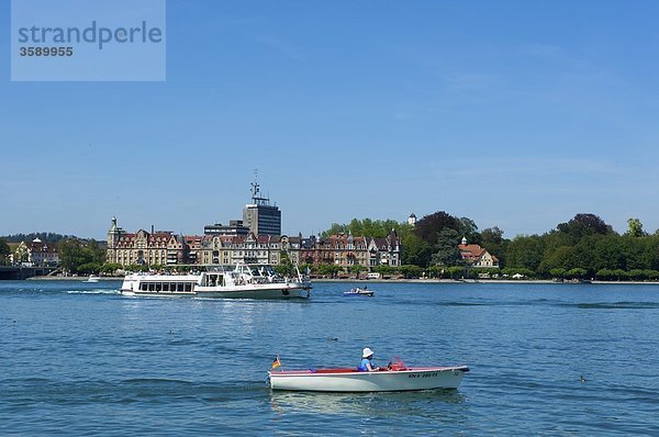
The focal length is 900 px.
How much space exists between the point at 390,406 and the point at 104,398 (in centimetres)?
1189

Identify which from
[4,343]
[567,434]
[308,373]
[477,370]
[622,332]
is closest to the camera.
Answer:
[567,434]

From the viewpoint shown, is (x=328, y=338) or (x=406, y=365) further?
(x=328, y=338)

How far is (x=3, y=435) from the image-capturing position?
30453mm

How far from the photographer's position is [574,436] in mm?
31078

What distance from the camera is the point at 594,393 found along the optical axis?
39.4 meters

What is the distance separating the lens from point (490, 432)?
1254 inches

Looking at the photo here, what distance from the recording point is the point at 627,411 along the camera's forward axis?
3559 cm

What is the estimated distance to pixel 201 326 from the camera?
7088cm

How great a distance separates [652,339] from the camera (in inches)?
2516

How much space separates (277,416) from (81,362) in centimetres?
1770

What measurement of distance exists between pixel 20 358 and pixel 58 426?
62.0 feet

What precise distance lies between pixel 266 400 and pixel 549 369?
16791mm

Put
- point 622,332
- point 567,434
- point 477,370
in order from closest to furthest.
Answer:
1. point 567,434
2. point 477,370
3. point 622,332

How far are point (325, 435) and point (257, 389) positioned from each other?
861cm

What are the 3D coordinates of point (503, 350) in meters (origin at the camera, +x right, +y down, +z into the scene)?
(10.50, 7.98, 54.53)

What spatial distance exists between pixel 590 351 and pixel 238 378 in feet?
78.6

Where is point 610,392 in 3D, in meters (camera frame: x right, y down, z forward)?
(12.33, 7.65, 39.72)

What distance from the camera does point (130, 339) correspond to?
60.4 metres

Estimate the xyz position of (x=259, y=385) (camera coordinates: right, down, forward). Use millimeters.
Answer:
(-3071, 7375, 39812)

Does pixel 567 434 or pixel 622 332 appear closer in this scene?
pixel 567 434

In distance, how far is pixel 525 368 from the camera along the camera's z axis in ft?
152

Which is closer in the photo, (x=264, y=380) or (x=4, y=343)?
(x=264, y=380)
